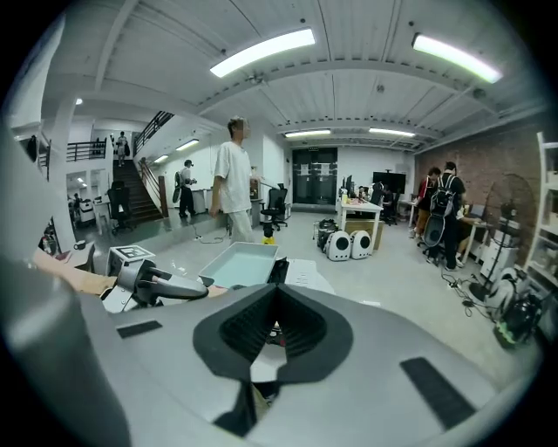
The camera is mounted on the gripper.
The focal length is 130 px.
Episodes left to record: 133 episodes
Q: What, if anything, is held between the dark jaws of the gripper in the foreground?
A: Nothing that can be seen
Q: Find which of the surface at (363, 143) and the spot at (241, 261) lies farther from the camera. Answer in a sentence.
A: Of the two, the surface at (363, 143) and the spot at (241, 261), the farther is the surface at (363, 143).
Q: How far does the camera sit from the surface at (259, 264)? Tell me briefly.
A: The surface at (259, 264) is at a depth of 0.38 m.
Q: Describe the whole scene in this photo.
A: A wide-angle view shows a large indoor workspace with bright ceiling lights, desks, chairs and a staircase on the left. Several people are standing or walking around, including one in a white T-shirt near the middle. Part of the gripper fills the foreground, and a standing fan and shelves are on the right.
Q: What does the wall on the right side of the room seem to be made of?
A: Brick
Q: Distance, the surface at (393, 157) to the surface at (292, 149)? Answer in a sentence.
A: Going straight from the surface at (393, 157) to the surface at (292, 149) covers 3.80 m.
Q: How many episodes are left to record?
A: There are 133 episodes left to record.
